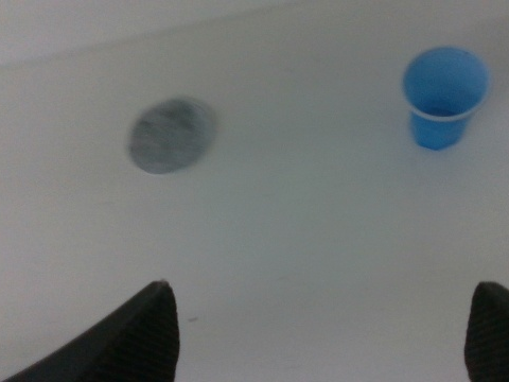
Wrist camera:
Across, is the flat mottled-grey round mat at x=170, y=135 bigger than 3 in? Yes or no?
yes
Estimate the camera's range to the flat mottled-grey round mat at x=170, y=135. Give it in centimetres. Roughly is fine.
52
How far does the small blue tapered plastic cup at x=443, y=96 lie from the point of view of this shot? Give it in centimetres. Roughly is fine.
44
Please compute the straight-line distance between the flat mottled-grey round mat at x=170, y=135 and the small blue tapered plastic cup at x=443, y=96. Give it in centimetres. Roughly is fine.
29
